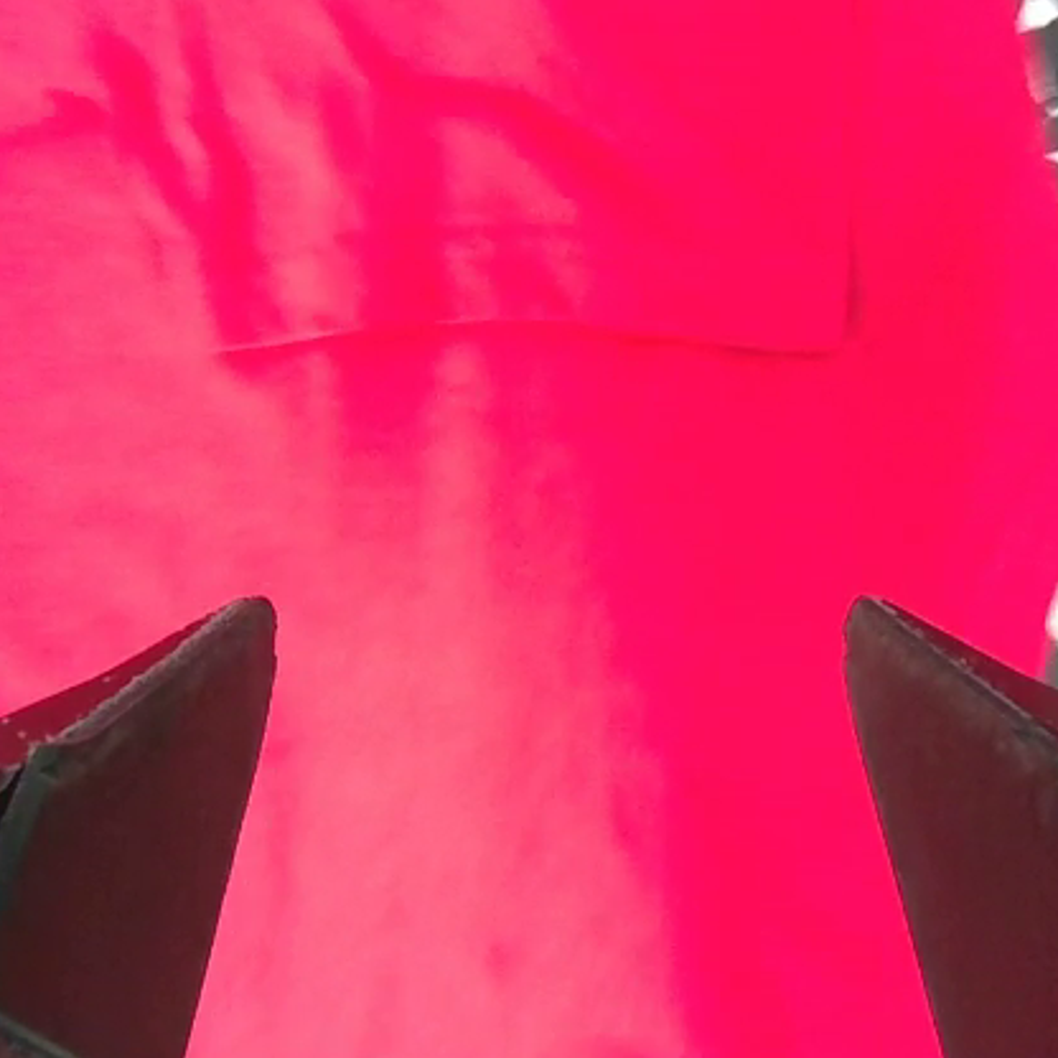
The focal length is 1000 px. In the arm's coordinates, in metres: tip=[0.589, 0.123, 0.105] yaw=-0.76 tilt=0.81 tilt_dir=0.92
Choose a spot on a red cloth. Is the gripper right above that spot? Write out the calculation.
Red cloth: pixel (537, 278)
Going straight down, the gripper lands at: (601, 548)
Error right in the picture ≈ -0.015 m
Error up in the picture ≈ 0.063 m
Picture right, in the arm's axes = (cos(yaw), sin(yaw)) = (cos(-0.76), sin(-0.76)) = (0.725, -0.689)
Picture up, in the arm's axes = (-sin(yaw), cos(yaw)) = (0.689, 0.725)
Move = error right × picture right + error up × picture up = -0.015 × (0.725, -0.689) + 0.063 × (0.689, 0.725) = (0.033, 0.056) m
Goal = tip + move = (0.589, 0.123) + (0.033, 0.056) = (0.622, 0.179) m
Distance to move = √(0.033² + 0.056²) = 0.065 m
Lined up (within 0.02 m)? 0.065 ≥ 0.02, so no
